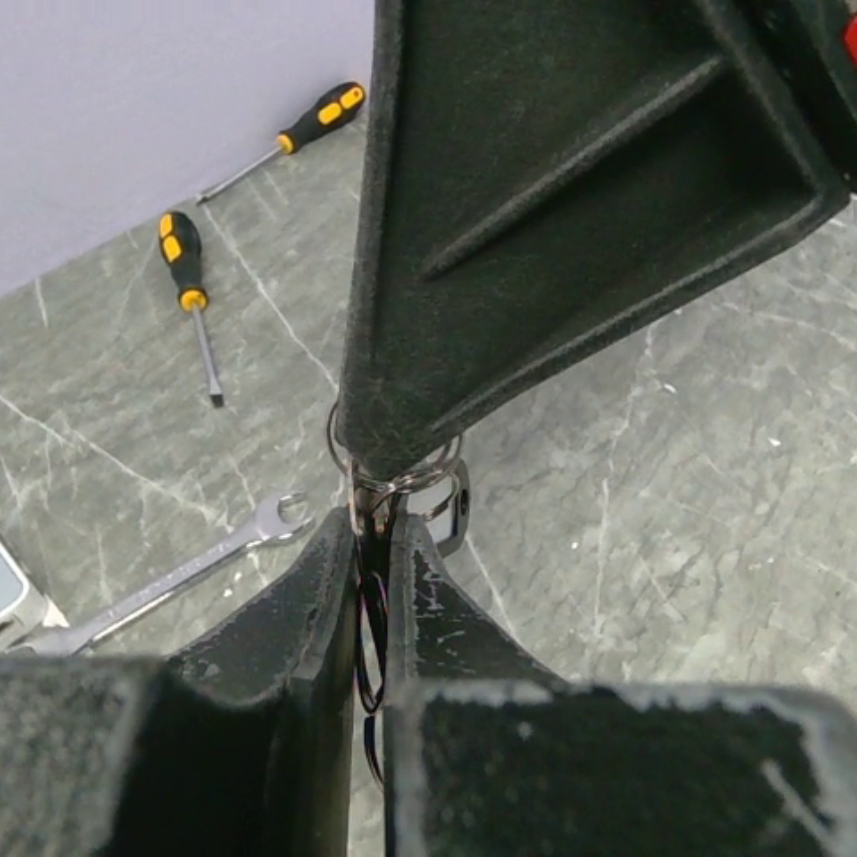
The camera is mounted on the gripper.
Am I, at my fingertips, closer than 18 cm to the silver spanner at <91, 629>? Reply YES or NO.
NO
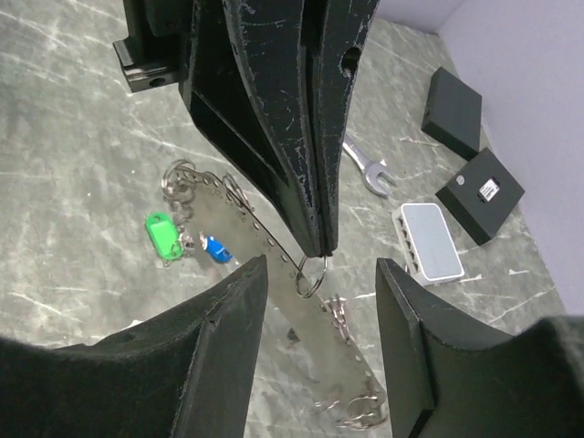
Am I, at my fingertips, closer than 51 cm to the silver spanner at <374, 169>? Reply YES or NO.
YES
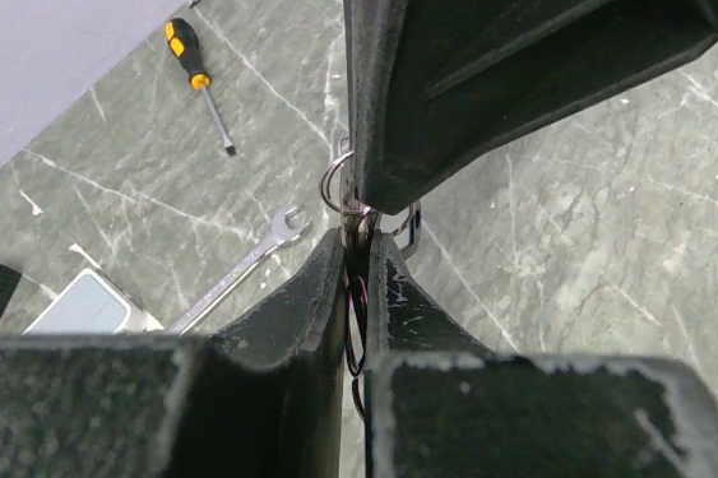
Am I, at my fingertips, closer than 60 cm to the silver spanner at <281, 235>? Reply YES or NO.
YES
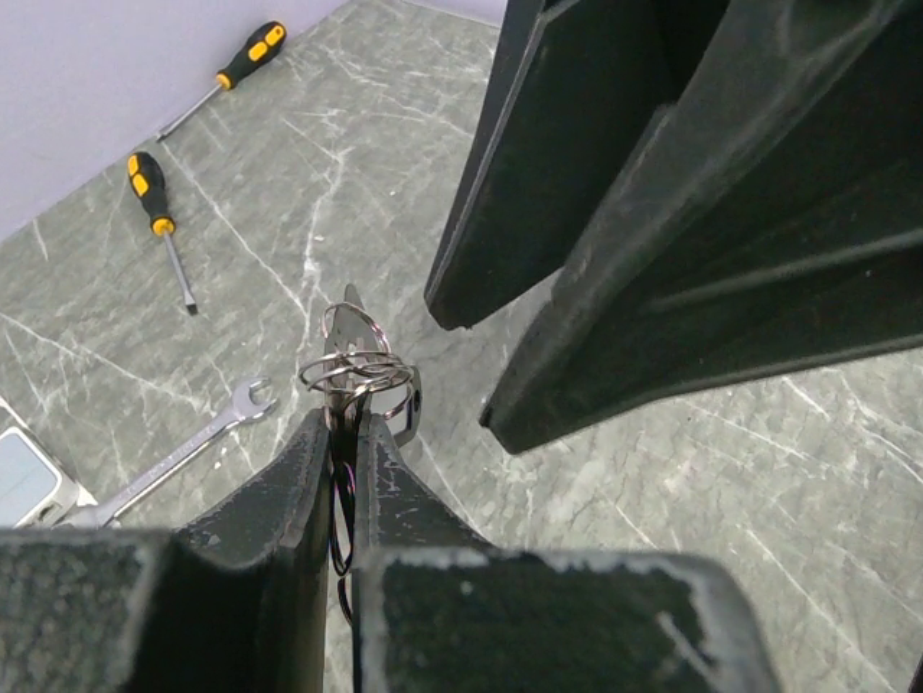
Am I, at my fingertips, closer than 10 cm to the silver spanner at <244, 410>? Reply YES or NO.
NO
